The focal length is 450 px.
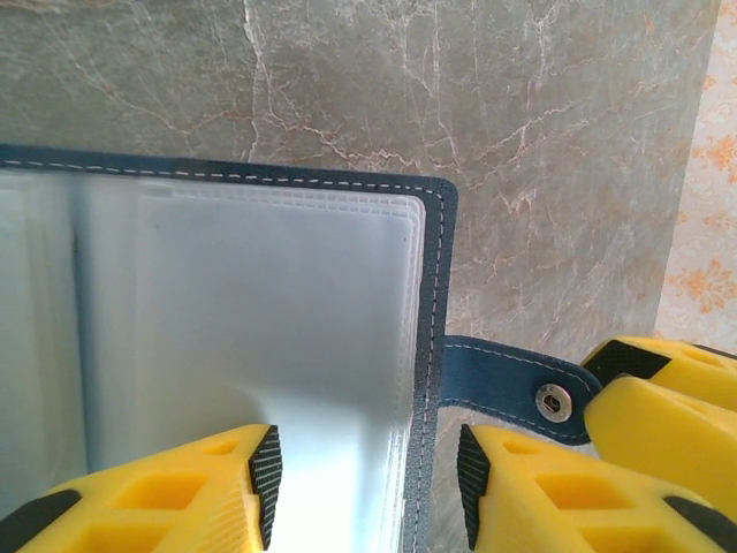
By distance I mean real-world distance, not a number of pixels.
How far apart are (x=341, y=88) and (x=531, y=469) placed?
10.3 centimetres

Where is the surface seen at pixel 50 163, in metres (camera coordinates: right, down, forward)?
(-0.055, -0.020, 0.079)

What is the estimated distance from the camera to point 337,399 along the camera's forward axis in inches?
3.89

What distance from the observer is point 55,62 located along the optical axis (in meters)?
0.08

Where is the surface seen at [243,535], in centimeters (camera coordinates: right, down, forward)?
(-1.9, 4.0, 7.0)

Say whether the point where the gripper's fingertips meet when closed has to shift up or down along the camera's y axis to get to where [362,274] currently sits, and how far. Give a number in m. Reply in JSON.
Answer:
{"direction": "up", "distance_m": 0.035}

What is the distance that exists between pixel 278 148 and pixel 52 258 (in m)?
0.06

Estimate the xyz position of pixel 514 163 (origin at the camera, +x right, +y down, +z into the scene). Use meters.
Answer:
(0.066, -0.050, 0.198)

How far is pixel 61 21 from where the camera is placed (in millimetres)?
77

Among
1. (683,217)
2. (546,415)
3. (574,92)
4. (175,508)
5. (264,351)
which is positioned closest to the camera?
(175,508)

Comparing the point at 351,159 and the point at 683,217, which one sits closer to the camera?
the point at 351,159

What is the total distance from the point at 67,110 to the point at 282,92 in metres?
0.05

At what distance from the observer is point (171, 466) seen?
2.83 inches

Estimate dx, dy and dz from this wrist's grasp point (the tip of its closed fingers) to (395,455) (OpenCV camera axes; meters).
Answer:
(0.006, 0.006, 0.010)

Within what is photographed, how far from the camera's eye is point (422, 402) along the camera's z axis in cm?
10.2

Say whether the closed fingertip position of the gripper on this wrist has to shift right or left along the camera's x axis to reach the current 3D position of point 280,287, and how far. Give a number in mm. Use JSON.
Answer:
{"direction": "left", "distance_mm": 18}

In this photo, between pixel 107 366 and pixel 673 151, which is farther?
pixel 673 151

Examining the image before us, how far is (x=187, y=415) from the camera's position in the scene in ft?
0.31

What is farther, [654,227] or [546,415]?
[654,227]

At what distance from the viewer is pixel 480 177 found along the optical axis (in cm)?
18.1

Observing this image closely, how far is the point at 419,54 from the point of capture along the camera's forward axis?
0.14 meters

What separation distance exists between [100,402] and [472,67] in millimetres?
155

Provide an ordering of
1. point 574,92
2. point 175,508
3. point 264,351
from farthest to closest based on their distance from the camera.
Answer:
point 574,92 → point 264,351 → point 175,508

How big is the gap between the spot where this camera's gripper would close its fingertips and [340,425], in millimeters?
10

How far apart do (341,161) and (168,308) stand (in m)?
0.06

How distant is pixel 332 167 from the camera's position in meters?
0.13
